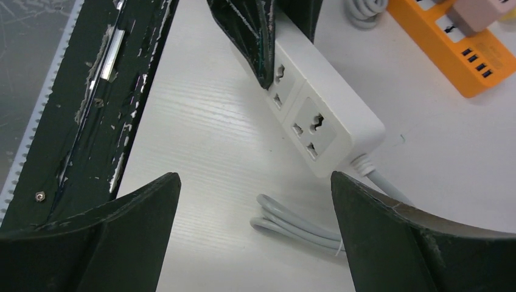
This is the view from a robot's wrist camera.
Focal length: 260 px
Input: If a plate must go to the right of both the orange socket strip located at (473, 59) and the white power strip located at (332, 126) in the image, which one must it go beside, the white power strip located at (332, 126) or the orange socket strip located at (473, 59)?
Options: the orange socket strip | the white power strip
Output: the orange socket strip
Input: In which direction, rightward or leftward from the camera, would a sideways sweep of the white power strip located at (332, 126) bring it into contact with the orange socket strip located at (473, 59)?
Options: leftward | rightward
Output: rightward
